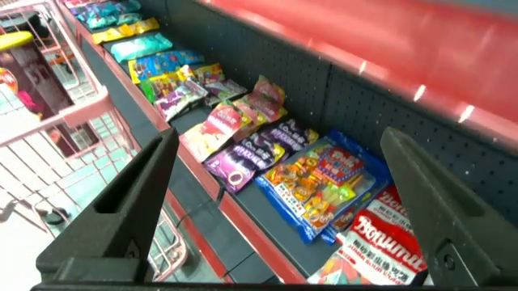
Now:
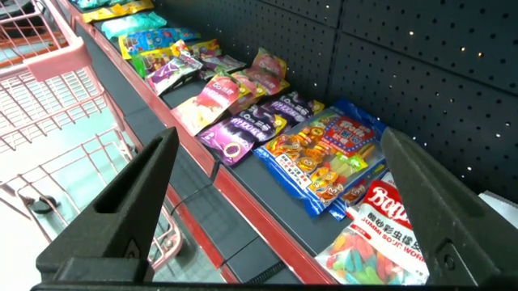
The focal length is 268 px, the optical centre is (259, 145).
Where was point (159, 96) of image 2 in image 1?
[167, 122]
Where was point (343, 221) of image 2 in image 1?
[333, 246]
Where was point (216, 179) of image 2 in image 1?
[221, 203]
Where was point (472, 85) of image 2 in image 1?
[444, 129]
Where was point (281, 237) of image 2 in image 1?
[278, 259]
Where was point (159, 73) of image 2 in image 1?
[167, 100]
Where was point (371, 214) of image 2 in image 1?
[356, 241]
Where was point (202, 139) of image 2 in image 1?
[208, 166]
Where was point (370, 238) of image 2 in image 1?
[354, 263]
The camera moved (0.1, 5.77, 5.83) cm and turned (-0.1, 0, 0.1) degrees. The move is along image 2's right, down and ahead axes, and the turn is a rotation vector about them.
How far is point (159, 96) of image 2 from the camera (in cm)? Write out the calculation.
Same point in image 1: (167, 122)
Lens distortion: small
Without the rotation = (167, 122) rotated by (0.1, 0, -0.1) degrees = (167, 122)
Shift in y = 122 - 96 = 26 px
Pixels from centre = 122 - 145 = -23 px
Depth = (focal length * move down - pixels from centre * move ahead) / shift = (268 * 5.77 - (-23) * 5.83) / 26 = (1546.36 - (-134.09)) / 26 = 1680.45 / 26 = 64.6 cm
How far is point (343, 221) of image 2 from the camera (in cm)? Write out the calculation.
Same point in image 1: (333, 246)
Lens distortion: small
Without the rotation = (333, 246) rotated by (0.1, 0, -0.1) degrees = (333, 245)
Shift in y = 245 - 221 = 24 px
Pixels from centre = 245 - 145 = 100 px
Depth = (focal length * move down - pixels from centre * move ahead) / shift = (268 * 5.77 - 100 * 5.83) / 24 = (1546.36 - 583) / 24 = 963.36 / 24 = 40.1 cm
